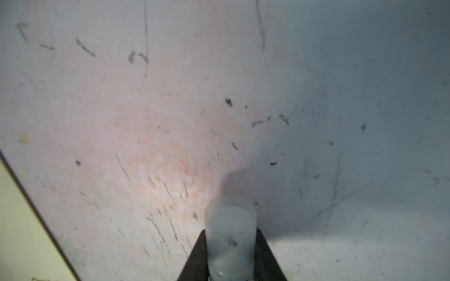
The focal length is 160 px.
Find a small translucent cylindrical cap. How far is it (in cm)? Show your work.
Location: (227, 260)
Opposite edges: (206, 238), (255, 238)
Size in pixels = 255 - 206 = 49 px
True size ≈ 2.4 cm
Depth = focal length × true size / size in pixels = 160 × 2.4 / 49 = 7.8 cm
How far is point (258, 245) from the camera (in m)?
0.08
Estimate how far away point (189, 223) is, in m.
0.10
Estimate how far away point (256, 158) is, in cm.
8.1
